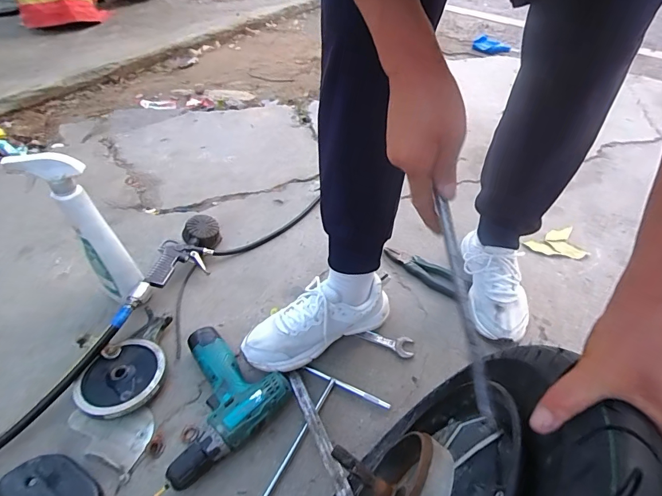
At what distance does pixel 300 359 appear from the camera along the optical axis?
0.601m

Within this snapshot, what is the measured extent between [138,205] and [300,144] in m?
0.479

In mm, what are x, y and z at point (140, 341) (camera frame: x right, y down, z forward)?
(-304, 151, 639)

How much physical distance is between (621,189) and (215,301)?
3.472 feet

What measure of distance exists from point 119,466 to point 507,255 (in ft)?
2.240

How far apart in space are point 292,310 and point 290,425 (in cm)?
16.8

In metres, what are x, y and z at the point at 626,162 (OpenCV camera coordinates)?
(0.828, -0.240, 1.020)

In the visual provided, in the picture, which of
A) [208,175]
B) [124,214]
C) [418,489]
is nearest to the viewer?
[418,489]

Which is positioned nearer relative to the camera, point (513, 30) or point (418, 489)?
point (418, 489)

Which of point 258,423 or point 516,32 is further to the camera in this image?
point 516,32

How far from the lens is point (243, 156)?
1115 mm

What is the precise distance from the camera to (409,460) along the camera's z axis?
1.222 ft

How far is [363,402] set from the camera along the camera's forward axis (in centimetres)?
59.0

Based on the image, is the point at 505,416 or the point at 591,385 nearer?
the point at 591,385

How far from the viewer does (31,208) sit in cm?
92.2

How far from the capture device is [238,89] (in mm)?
1566

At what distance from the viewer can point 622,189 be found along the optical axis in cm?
98.1

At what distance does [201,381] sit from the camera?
0.620 metres

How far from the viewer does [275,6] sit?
215.3cm

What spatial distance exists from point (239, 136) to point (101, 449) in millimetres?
928

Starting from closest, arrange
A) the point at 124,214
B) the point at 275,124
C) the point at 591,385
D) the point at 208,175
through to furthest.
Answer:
the point at 591,385, the point at 124,214, the point at 208,175, the point at 275,124

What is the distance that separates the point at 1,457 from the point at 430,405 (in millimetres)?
568

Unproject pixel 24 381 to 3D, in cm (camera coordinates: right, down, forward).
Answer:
(-46.5, 20.5, 61.8)
